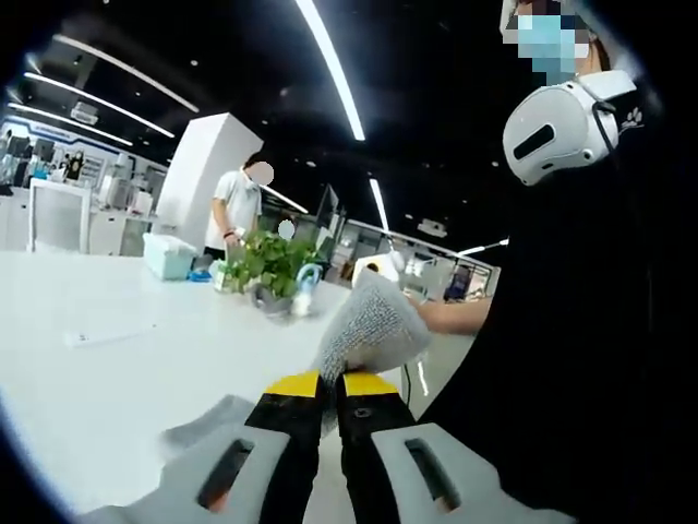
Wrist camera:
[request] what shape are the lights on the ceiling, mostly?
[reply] long thin strips
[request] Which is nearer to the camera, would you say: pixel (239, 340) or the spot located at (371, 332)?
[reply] The spot located at (371, 332).
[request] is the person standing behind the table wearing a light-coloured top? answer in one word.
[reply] yes
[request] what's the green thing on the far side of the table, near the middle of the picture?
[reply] it's a leafy green plant.
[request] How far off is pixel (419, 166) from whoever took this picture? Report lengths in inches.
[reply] 126.8 inches.
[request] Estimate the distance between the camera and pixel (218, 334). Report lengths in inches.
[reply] 20.2 inches.
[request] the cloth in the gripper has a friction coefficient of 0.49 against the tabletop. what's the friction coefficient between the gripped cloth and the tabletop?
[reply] the friction coefficient is 0.49.
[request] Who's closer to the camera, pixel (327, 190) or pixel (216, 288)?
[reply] Pixel (216, 288).
